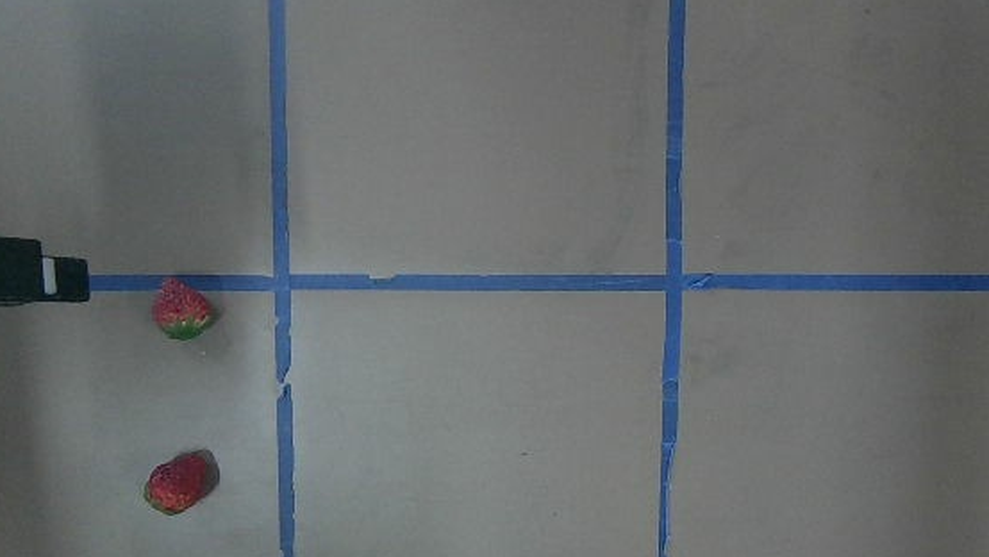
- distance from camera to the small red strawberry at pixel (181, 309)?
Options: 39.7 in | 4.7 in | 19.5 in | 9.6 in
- 19.5 in
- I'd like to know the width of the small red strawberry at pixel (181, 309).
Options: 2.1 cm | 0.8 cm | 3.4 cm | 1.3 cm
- 3.4 cm
